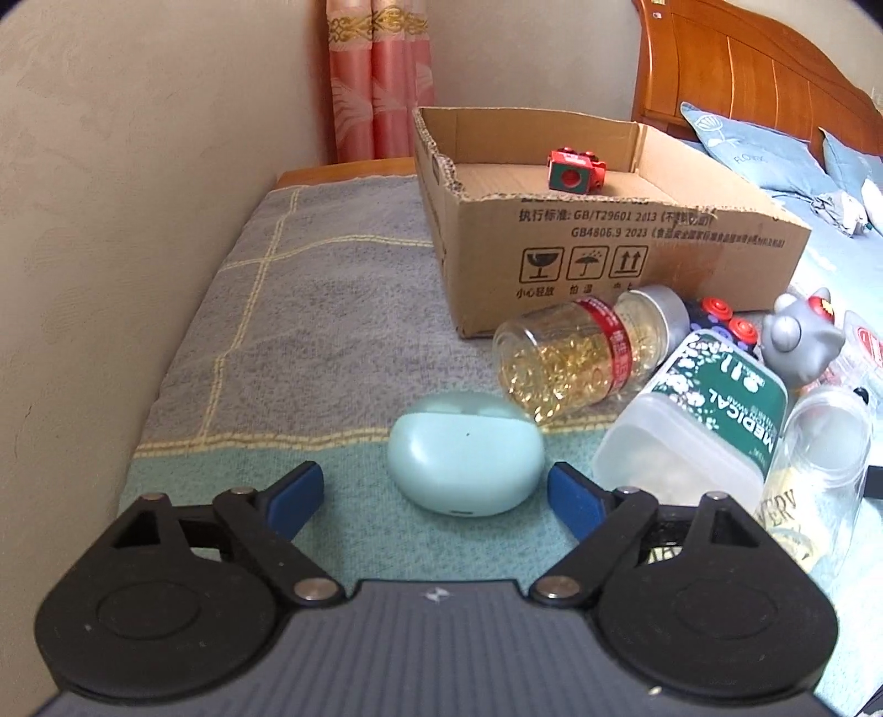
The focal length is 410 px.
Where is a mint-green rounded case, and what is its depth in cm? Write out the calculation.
Pixel: (467, 458)
Endpoints: (386, 454), (545, 454)
Size in pixels = 545 − 386 = 159 px
Physical size ≈ 5.8 cm
Distance = focal length × physical size ÷ size in pixels = 410 × 5.8 ÷ 159 = 15.0 cm
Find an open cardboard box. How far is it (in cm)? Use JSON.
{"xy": [607, 236], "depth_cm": 17.2}
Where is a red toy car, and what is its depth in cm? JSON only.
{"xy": [574, 171], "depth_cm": 30.4}
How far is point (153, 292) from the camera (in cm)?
19.2
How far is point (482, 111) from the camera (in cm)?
33.2
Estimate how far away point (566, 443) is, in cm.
16.9
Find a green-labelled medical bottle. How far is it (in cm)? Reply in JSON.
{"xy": [701, 424], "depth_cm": 12.1}
